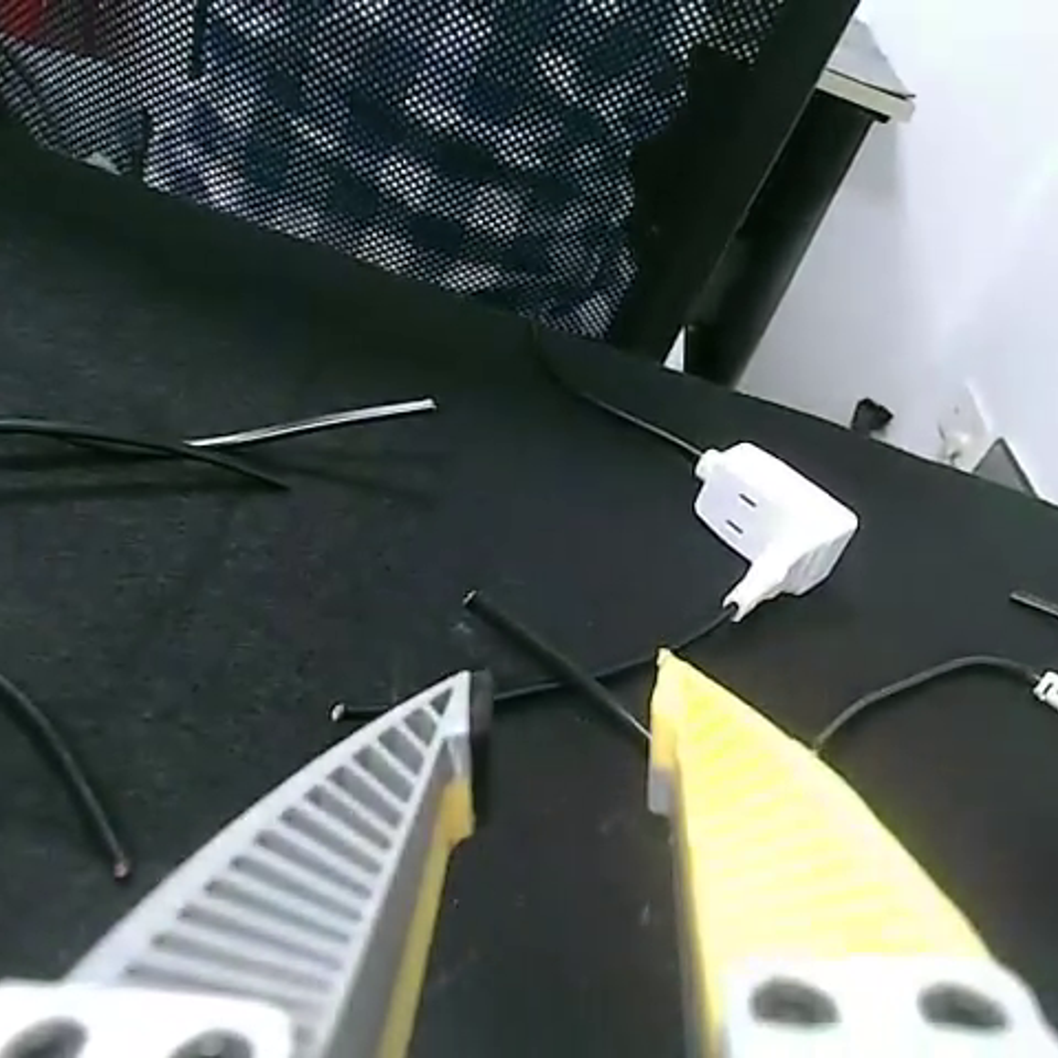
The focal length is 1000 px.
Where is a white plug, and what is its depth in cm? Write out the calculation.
Location: (757, 505)
Edge pixels: (753, 445), (801, 591)
Apparent size = sqrt((801 - 753)^2 + (591 - 445)^2) = 154 px
Physical size: about 5.3 cm
Distance = focal length * physical size / apparent size = 1000 * 5.3 / 154 = 34.4 cm
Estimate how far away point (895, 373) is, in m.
1.645
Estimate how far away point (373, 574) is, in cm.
26.7
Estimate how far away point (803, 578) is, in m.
0.317
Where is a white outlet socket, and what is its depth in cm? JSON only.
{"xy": [968, 435], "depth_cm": 149.8}
